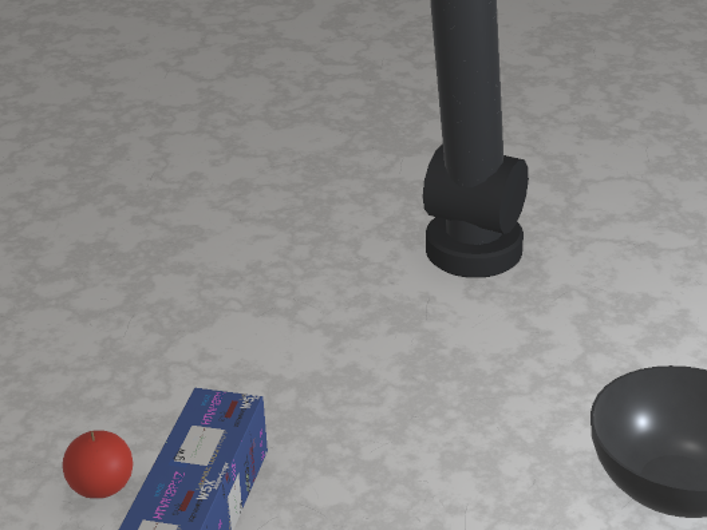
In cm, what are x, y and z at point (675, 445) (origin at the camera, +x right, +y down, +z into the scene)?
(32.6, 18.3, 128.2)

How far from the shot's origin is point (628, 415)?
4.202 feet

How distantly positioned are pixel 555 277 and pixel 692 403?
312 millimetres

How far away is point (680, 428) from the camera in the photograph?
4.222 ft

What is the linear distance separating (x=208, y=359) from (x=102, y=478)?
25.3cm

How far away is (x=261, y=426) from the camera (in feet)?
4.16

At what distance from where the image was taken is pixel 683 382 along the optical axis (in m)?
1.28

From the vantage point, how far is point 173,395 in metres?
1.38

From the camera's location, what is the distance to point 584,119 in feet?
6.26

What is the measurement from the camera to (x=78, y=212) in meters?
1.72

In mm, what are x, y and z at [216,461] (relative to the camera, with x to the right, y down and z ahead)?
(-128, 183, 1181)

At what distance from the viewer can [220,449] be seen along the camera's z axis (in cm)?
119.5

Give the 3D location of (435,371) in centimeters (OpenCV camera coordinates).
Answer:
(9.1, 11.8, 140.5)

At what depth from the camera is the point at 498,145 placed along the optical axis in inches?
58.47
